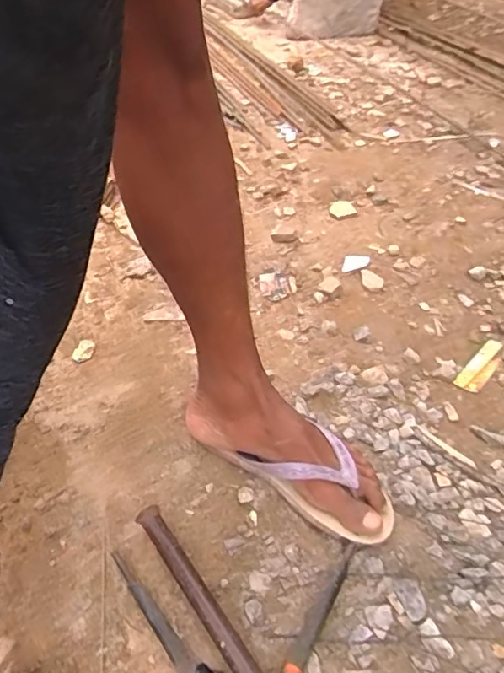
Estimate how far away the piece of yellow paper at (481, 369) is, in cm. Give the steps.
Edges: (502, 342), (462, 389)
Physical size ≈ 8.6 cm
Size in the image = √((502 − 462)² + (389 − 342)²) = 62 px
Focal length ≈ 540 px
Depth = focal length × physical size / size in the image = 540 × 8.6 / 62 = 74.9 cm
